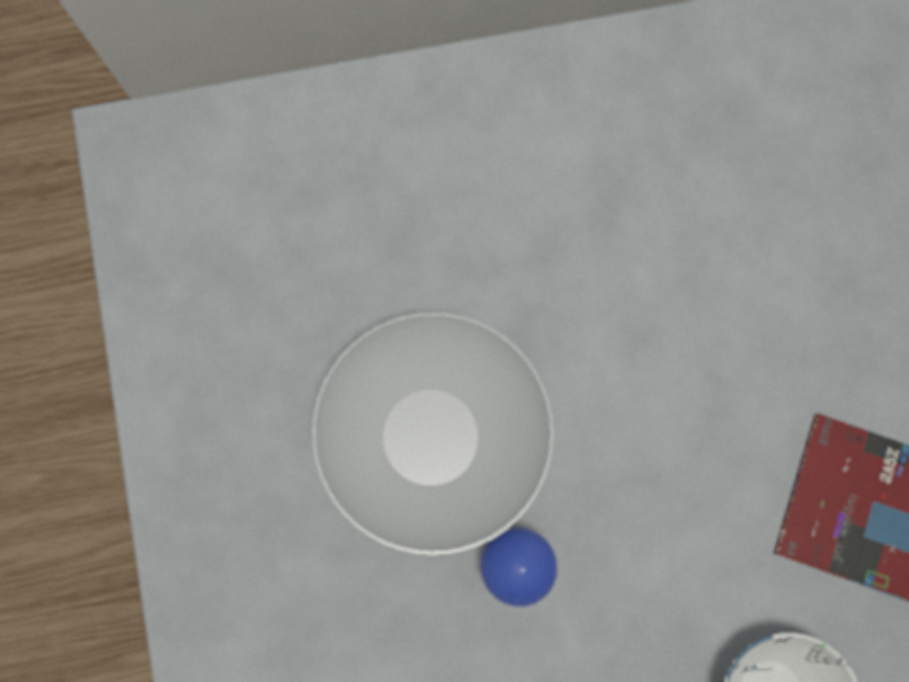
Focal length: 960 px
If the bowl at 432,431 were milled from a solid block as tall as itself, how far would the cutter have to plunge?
100 mm
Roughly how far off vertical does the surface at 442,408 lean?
90°
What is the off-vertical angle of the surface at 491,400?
36°
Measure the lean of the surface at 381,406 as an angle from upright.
40°
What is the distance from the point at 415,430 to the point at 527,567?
161 mm
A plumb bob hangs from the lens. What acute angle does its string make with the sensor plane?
81°
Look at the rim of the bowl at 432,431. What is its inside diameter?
190 mm
